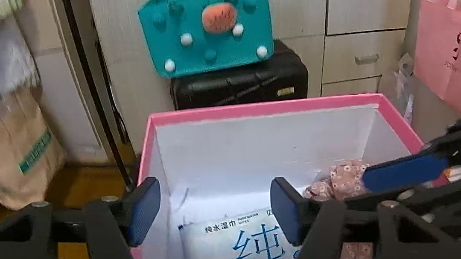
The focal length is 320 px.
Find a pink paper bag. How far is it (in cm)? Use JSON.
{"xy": [458, 50], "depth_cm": 65.3}
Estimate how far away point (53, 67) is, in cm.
105.6
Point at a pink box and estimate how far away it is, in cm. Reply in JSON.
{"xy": [263, 108], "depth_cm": 25.7}
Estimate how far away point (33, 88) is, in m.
1.070
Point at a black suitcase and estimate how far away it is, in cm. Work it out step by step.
Pixel: (241, 85)
Edge pixels: (170, 80), (306, 67)
Apparent size = sqrt((306 - 170)^2 + (80 - 67)^2) = 137 px
Real size: about 35.5 cm
Depth = focal length * real size / apparent size = 320 * 35.5 / 137 = 82.9 cm
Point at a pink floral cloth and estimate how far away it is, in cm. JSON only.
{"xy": [340, 181], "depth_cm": 26.1}
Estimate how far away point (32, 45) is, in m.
0.996
